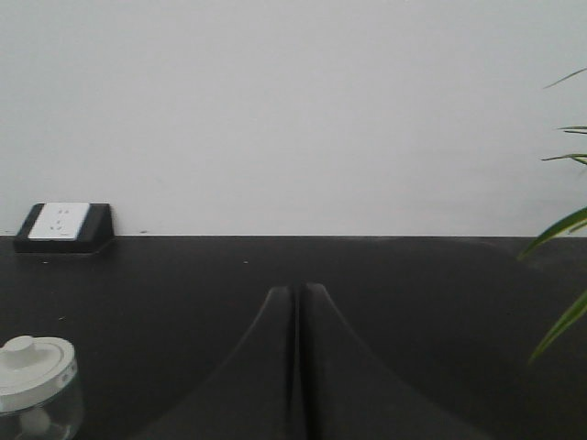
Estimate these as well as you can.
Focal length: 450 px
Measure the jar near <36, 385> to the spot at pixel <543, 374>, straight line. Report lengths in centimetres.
About 50.5 cm

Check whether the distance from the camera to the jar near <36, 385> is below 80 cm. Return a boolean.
True

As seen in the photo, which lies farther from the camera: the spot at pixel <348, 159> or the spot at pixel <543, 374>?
The spot at pixel <348, 159>

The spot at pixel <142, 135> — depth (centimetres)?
About 84.5 cm

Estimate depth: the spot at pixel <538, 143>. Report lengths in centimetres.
About 84.4 cm

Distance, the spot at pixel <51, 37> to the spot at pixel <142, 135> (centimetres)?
About 21.8 cm

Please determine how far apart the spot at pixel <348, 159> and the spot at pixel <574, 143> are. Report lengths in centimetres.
About 42.0 cm

